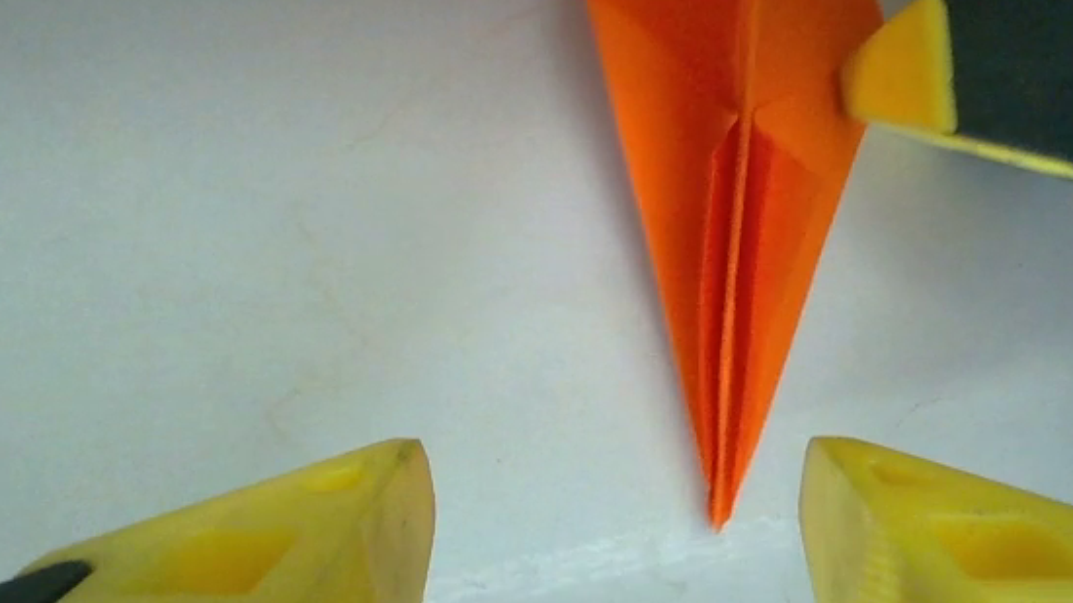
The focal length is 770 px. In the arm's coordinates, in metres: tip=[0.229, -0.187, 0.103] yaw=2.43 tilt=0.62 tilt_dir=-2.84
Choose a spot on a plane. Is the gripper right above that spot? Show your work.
Plane: pixel (730, 116)
Going straight down, the gripper lands at: (480, 371)
Error right in the picture ≈ 0.062 m
Error up in the picture ≈ 0.060 m
Picture right, in the arm's axes = (cos(yaw), sin(yaw)) = (cos(2.43), sin(2.43)) = (-0.757, 0.653)
Picture up, in the arm's axes = (-sin(yaw), cos(yaw)) = (-0.653, -0.757)
Move = error right * picture right + error up * picture up = 0.062 * (-0.757, 0.653) + 0.060 * (-0.653, -0.757) = (-0.086, -0.005) m
Target = tip + move = (0.229, -0.187) + (-0.086, -0.005) = (0.143, -0.192) m
Distance to move = sqrt((-0.086)^2 + (-0.005)^2) = 0.086 m
Lined up (within 0.02 m)? 0.086 >= 0.02, so no
